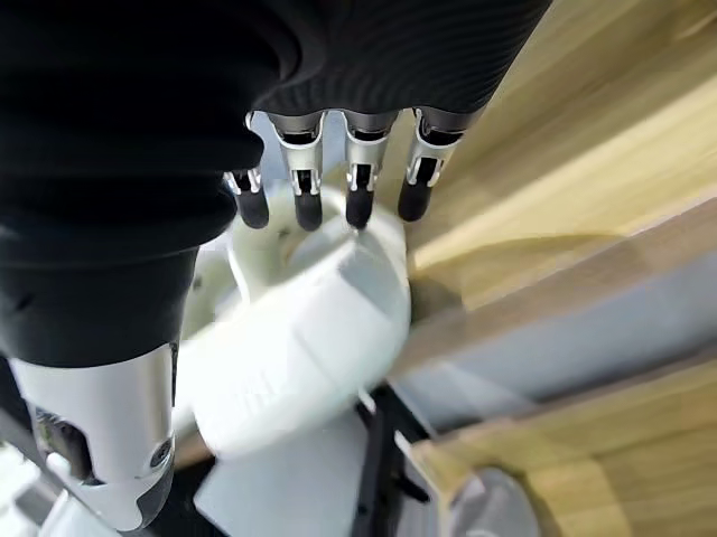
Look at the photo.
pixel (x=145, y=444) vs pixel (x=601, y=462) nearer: pixel (x=145, y=444)
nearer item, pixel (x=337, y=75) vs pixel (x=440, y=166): pixel (x=337, y=75)
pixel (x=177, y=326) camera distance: 74 millimeters
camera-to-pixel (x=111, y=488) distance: 78 millimeters
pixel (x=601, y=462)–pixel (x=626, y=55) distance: 431 millimeters
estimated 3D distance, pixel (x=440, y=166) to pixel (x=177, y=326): 112 millimeters
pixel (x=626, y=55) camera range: 224 millimeters
